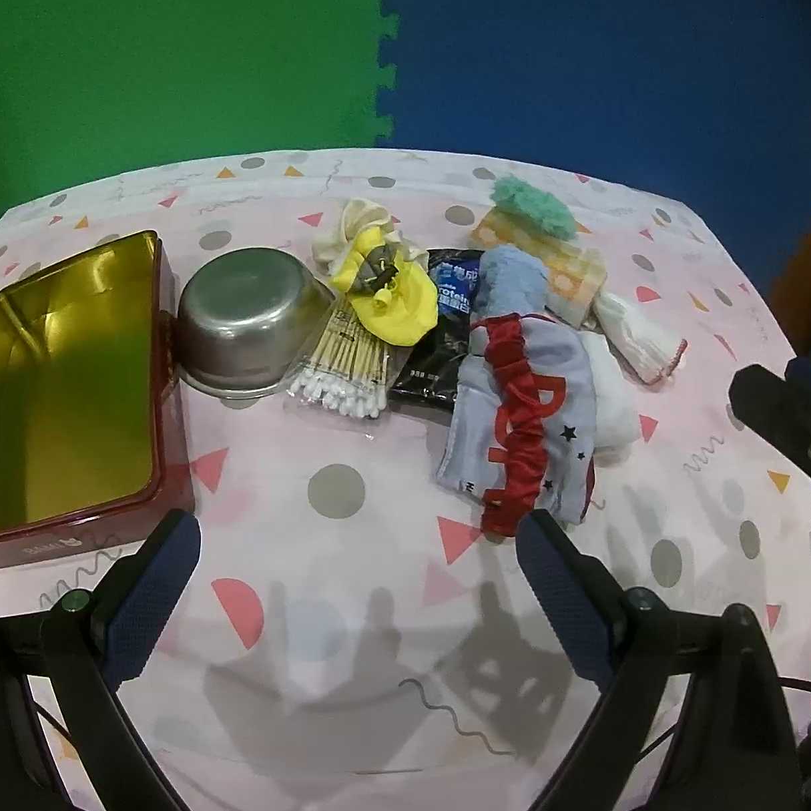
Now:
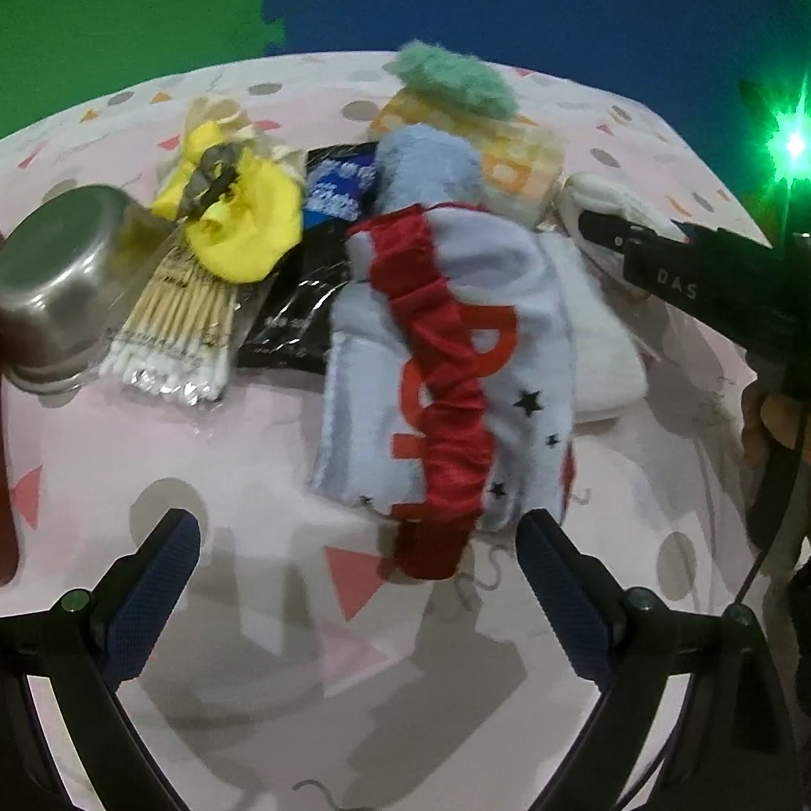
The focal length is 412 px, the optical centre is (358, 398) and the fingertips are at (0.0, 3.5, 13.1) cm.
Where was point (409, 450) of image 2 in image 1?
[498, 457]
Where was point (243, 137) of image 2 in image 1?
[393, 240]
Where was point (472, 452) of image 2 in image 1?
[535, 459]
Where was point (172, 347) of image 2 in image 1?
[351, 379]
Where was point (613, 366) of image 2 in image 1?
[619, 417]
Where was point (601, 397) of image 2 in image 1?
[611, 434]
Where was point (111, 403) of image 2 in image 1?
[288, 411]
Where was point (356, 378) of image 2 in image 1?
[469, 412]
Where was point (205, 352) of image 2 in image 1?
[373, 386]
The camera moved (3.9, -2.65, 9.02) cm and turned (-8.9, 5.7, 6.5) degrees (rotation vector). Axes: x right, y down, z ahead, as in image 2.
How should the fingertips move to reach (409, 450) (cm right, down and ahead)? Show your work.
Same point in image 1: (498, 457)
Lens distortion: small
With the camera's turn undone = (498, 457) rotated by (8.9, -5.7, -6.5) degrees = (455, 379)
Parallax in y = 379 - 450 = -71 px
Pixels from centre = 379 - 398 = -19 px
Depth = (focal length * move down - pixels from centre * move ahead) / parallax = (412 * (-2.65) - (-19) * 9.02) / (-71) = (-1091.8 - (-171.38)) / (-71) = -920.42 / (-71) = 13.0 cm
Right of the camera = (x - centre x) * depth / focal length = (409 - 358) * 13.0 / 412 = 1.6 cm
Down from the camera = (y - centre y) * depth / focal length = (450 - 398) * 13.0 / 412 = 1.6 cm
From the fingertips = (right, down, depth) - fingertips = (1.6, 1.6, 13.0) - (0.0, 3.5, 13.1) = (1.6, -1.9, -0.1) cm
Would closing now pinch that exact spot? no
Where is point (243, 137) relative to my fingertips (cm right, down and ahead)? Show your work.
Same point in image 1: (393, 240)
Lens distortion: too large to triangulate
Depth: about 17.1 cm
Right of the camera: about -5.8 cm
Down from the camera: about -13.1 cm
From the fingertips = (right, down, depth) - fingertips = (-5.8, -13.1, 17.1) - (0.0, 3.5, 13.1) = (-5.8, -16.6, 4.0) cm
Would closing now pinch that exact spot? no
